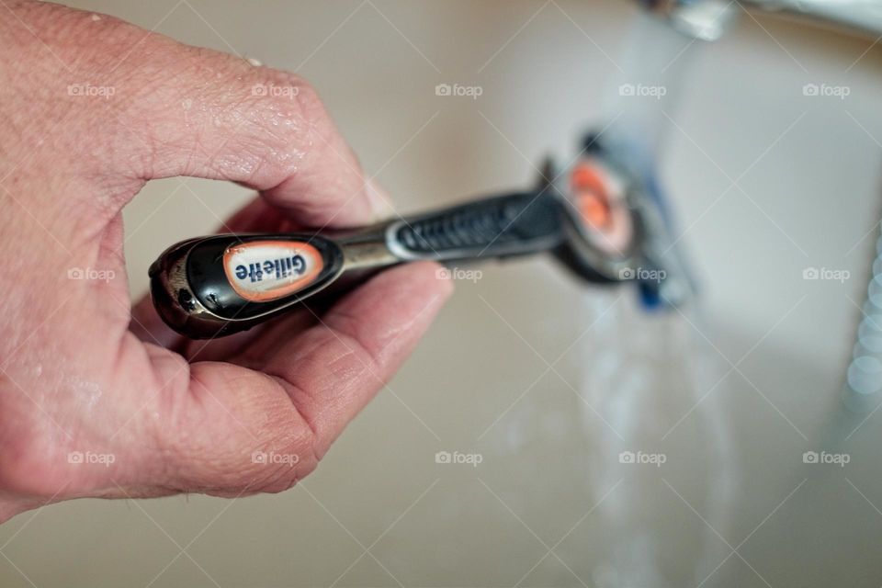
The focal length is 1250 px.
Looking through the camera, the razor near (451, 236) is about 26.3 centimeters away.
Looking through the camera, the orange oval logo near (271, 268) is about 22.4 centimeters away.
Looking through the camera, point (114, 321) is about 21.1 centimeters away.
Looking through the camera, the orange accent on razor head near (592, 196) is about 30.7 centimeters away.
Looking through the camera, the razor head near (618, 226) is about 30.4 centimeters away.
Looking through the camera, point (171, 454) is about 21.5 centimeters away.
